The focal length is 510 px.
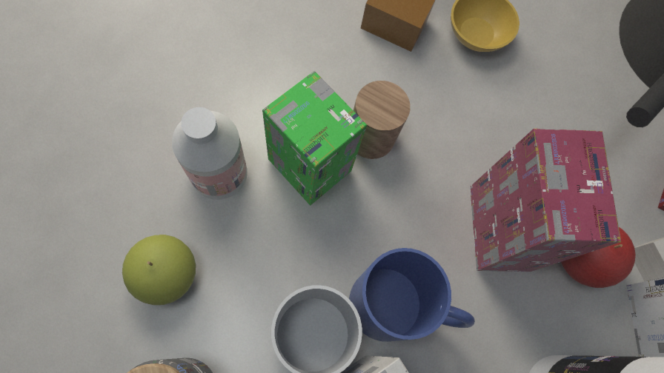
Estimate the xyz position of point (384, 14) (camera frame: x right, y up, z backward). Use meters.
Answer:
(0.062, 0.203, -0.604)

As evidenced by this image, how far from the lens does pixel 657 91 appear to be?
19.27 inches

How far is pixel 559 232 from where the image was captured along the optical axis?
1.344 feet

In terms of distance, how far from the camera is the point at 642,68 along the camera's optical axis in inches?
25.43

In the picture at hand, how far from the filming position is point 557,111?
0.633 m

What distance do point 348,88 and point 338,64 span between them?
3.4cm

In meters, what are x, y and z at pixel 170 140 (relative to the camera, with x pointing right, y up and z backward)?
(-0.184, 0.053, -0.583)

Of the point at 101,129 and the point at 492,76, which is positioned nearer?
the point at 101,129

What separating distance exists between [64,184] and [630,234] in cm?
64.0

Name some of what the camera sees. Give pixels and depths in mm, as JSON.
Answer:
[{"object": "mug", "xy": [405, 297], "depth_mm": 545}, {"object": "bowl", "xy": [485, 24], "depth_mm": 660}, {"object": "box", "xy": [544, 202], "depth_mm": 416}]

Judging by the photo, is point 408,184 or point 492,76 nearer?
point 408,184

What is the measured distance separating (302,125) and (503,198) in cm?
20.7

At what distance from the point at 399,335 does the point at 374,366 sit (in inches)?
1.66

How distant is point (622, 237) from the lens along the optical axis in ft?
1.706

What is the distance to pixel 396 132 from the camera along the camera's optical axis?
1.762ft

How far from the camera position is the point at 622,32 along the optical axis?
66.9 cm

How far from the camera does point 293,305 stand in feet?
1.750

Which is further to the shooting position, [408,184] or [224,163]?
[408,184]
